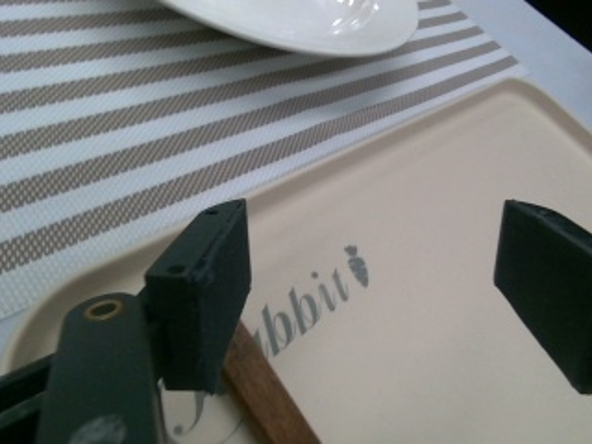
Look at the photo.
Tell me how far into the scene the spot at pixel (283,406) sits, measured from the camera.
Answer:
0.127 m
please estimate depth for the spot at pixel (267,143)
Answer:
0.207 m
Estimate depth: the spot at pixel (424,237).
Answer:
0.199 m
